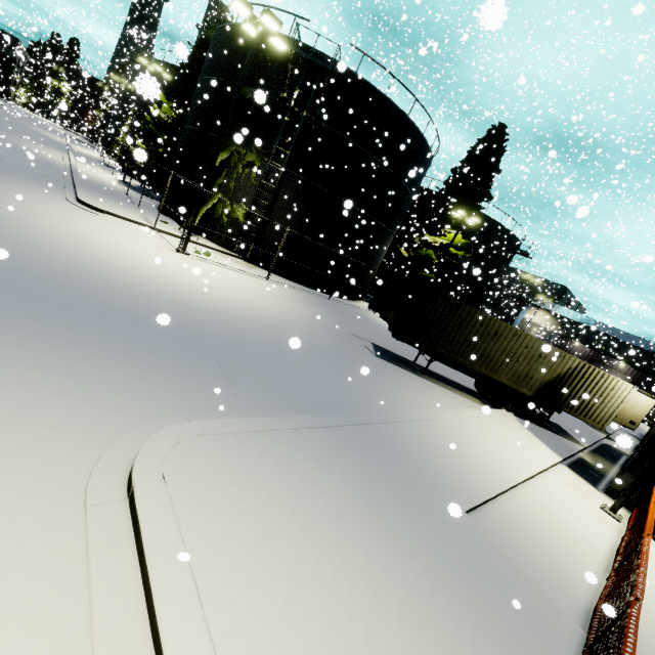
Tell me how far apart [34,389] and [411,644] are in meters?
5.78

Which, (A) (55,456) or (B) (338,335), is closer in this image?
(A) (55,456)

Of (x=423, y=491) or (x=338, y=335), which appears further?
(x=338, y=335)

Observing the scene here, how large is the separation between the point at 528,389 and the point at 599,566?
880cm

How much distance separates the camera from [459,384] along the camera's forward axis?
661 inches

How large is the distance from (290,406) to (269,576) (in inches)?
157

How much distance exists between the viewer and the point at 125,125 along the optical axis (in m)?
46.8

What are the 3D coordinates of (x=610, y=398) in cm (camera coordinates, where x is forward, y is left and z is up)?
(1466, -1266, -318)

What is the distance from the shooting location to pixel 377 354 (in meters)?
14.9

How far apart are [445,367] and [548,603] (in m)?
14.7

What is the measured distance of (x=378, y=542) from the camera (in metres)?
4.57

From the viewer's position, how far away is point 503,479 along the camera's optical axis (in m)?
8.22

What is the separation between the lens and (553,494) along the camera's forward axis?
913 centimetres

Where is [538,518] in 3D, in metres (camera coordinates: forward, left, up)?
(7.55, -4.88, -4.40)

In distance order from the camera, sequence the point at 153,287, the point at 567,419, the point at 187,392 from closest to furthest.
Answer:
1. the point at 187,392
2. the point at 153,287
3. the point at 567,419

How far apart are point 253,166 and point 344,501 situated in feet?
64.3

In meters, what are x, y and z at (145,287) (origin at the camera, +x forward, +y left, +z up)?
(9.98, 5.53, 1.23)

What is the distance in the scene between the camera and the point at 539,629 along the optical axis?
4445mm

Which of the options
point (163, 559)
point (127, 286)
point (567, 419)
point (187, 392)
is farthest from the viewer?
point (567, 419)

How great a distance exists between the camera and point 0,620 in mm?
2539

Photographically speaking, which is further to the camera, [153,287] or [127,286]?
[153,287]

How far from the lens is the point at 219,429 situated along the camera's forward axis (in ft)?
17.0

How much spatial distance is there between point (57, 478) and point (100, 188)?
81.3ft
